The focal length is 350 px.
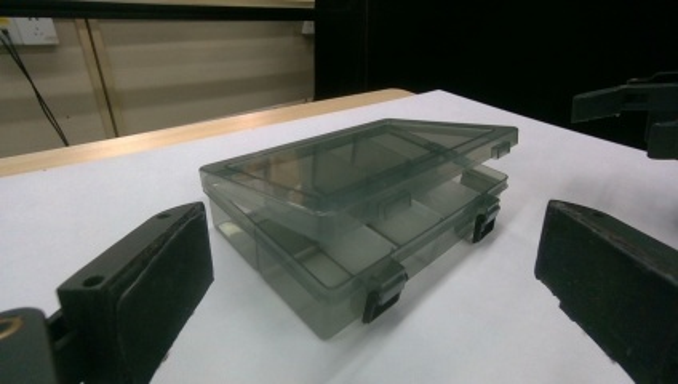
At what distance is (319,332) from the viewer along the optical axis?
0.596 feet

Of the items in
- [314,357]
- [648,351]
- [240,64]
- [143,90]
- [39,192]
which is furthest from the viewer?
[240,64]

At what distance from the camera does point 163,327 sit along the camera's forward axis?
0.068 m

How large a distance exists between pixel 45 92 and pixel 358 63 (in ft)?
3.641

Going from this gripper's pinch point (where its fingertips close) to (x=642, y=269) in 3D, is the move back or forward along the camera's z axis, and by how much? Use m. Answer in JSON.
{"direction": "back", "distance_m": 0.050}

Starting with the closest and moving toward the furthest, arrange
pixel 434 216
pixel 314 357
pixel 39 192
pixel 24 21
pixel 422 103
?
1. pixel 314 357
2. pixel 434 216
3. pixel 39 192
4. pixel 422 103
5. pixel 24 21

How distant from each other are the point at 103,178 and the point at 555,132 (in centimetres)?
56.0

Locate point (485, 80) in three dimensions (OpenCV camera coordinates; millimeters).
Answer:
(453, -347, 1074)

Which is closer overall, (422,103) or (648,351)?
(648,351)

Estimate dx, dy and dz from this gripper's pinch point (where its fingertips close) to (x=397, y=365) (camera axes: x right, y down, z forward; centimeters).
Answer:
(2.0, 7.9, 6.0)

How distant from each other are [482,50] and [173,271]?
1.176 meters

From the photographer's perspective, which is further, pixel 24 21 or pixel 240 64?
pixel 240 64

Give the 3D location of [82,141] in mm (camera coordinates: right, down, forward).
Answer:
(-934, -185, 1252)

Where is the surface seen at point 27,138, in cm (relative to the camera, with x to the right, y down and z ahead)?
(-101.7, -17.6, 112.6)

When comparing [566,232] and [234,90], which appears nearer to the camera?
[566,232]

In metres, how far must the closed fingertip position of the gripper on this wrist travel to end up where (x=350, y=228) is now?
0.041

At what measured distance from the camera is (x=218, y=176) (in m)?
0.215

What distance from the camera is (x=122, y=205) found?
26.6cm

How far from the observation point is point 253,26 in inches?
60.82

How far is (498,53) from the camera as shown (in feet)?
3.335

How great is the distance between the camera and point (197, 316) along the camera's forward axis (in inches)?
7.40

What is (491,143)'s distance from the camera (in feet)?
0.757

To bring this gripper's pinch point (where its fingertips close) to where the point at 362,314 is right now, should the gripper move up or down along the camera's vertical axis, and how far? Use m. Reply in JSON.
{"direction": "down", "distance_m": 0.060}

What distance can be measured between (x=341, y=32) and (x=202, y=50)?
58.1 centimetres

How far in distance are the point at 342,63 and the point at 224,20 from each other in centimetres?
47.5

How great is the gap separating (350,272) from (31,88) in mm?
1356

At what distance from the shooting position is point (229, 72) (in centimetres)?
155.7
